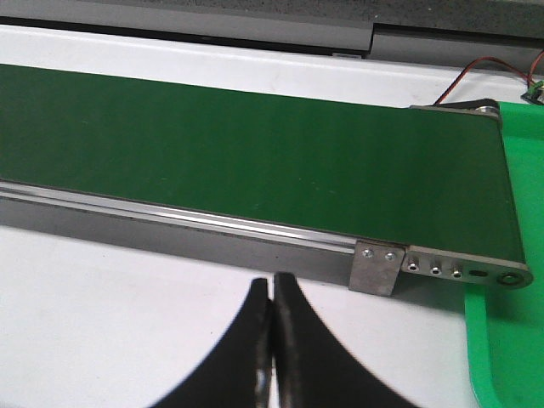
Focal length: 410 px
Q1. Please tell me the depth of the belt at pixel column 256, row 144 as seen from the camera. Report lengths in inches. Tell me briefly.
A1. Close to 13.6 in.

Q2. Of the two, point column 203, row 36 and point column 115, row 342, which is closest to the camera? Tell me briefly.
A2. That would be point column 115, row 342.

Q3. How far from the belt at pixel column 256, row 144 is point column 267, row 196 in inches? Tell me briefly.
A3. Around 2.1 in.

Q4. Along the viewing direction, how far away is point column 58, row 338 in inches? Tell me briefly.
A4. The camera is 13.0 in from point column 58, row 338.

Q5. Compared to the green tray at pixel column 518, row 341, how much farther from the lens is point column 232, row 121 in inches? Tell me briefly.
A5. Looks like 2.5 in.

